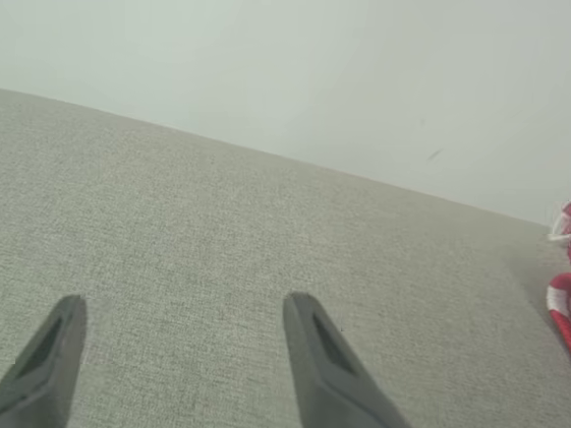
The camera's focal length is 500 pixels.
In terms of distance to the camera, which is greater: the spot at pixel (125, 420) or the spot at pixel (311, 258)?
the spot at pixel (311, 258)
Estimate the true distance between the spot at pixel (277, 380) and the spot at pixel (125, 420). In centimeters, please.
7.3 cm
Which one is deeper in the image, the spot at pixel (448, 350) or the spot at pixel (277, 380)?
the spot at pixel (448, 350)
